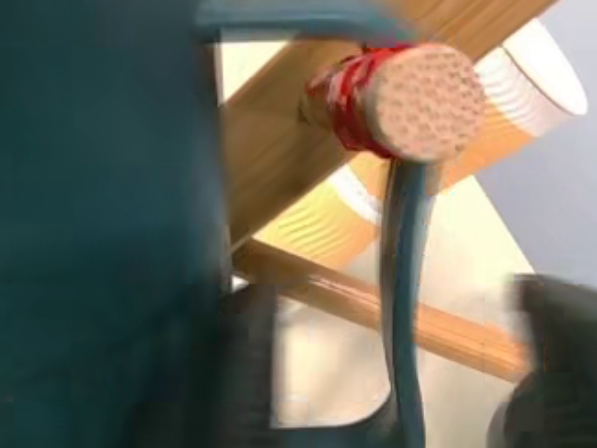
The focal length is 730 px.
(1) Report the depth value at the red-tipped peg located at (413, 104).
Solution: About 7.8 centimetres.
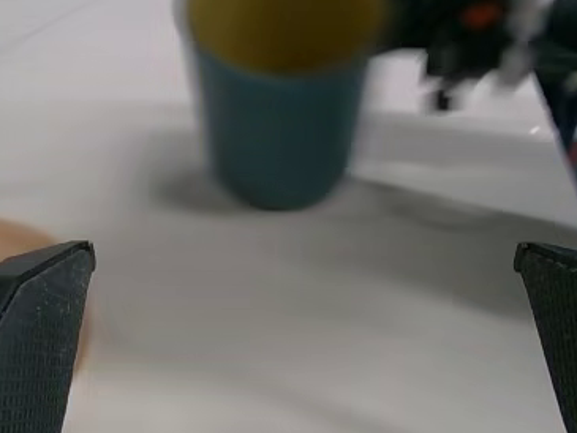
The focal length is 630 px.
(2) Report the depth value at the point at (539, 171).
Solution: About 36.2 centimetres.
